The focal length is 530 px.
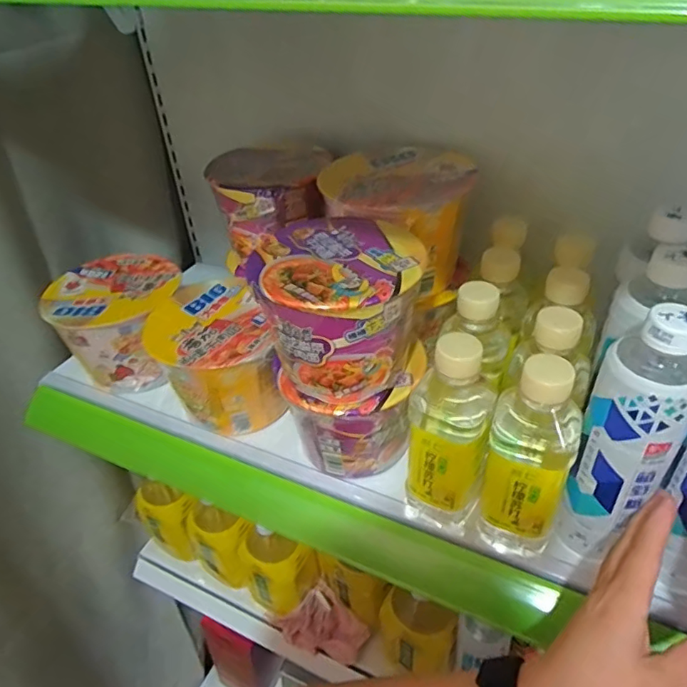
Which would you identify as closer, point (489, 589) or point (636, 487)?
point (636, 487)

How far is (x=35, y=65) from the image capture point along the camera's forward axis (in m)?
0.57

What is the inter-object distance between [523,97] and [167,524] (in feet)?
2.79

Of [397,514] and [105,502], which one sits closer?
[397,514]

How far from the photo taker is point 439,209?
452mm

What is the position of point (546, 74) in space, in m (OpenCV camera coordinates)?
(0.305, -0.403, 0.790)

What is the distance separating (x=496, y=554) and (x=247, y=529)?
0.43 metres

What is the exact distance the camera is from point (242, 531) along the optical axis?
29.68 inches

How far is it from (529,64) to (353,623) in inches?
33.53

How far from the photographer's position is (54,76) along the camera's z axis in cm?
59.7

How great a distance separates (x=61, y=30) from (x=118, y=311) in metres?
0.31

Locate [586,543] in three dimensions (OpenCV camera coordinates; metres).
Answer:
(0.187, 0.154, 0.406)

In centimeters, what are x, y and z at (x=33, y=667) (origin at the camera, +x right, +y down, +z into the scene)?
(-46.9, 49.0, 79.8)

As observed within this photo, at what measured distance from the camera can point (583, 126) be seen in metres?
0.83

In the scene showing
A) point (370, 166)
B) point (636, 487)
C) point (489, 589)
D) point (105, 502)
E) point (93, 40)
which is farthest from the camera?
point (105, 502)

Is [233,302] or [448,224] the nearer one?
[448,224]

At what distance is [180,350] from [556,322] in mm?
324

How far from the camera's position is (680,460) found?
1.146 feet

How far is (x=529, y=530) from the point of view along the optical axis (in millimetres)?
406

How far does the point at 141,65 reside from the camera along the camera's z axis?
0.65 m

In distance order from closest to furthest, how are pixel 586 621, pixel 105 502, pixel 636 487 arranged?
pixel 586 621 → pixel 636 487 → pixel 105 502

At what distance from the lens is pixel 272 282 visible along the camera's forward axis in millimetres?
372

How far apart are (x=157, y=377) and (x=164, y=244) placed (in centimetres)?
27.8
